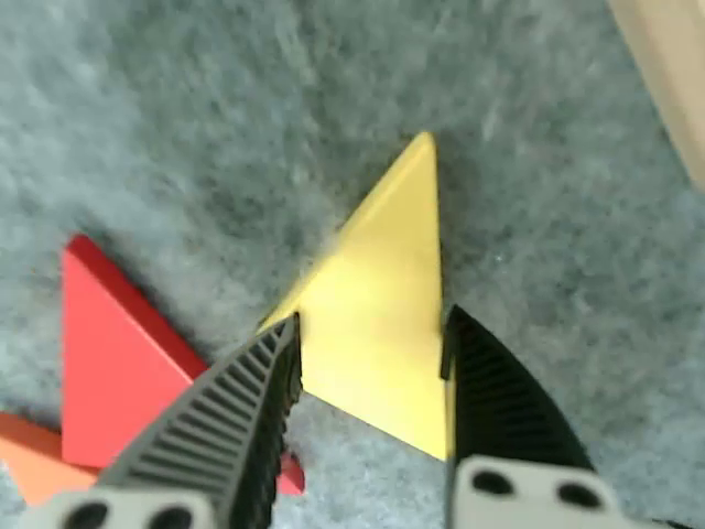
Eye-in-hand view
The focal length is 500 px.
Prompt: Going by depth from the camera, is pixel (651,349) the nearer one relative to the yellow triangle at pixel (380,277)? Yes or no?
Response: no

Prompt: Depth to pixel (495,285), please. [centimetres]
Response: around 13.2 centimetres

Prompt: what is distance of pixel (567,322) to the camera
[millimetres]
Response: around 139 millimetres

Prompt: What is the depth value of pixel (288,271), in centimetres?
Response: around 12.4 centimetres

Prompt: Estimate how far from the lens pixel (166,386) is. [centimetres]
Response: around 13.0 centimetres

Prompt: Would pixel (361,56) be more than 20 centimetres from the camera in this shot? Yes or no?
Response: no

